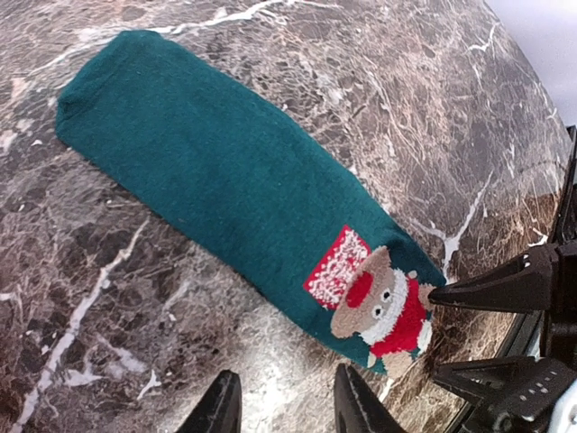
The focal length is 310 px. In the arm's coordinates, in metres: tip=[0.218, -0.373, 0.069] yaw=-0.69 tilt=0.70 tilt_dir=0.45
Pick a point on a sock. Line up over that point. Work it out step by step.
Sock: pixel (207, 152)
Spot straight below the gripper: (246, 346)
Gap right in the picture: about -0.022 m
Gap up in the picture: about 0.094 m
Picture right, in the arm's axes = (cos(yaw), sin(yaw)) = (cos(-0.69), sin(-0.69)) = (0.771, -0.637)
Picture up, in the arm's axes = (-sin(yaw), cos(yaw)) = (0.637, 0.771)
Move = gap right * picture right + gap up * picture up = -0.022 * (0.771, -0.637) + 0.094 * (0.637, 0.771) = (0.043, 0.086) m
Goal = tip + move = (0.218, -0.373) + (0.043, 0.086) = (0.261, -0.287) m
Distance to move = sqrt(0.043^2 + 0.086^2) = 0.096 m
Lined up to begin with (within 0.02 m)? 0.096 >= 0.02, so no
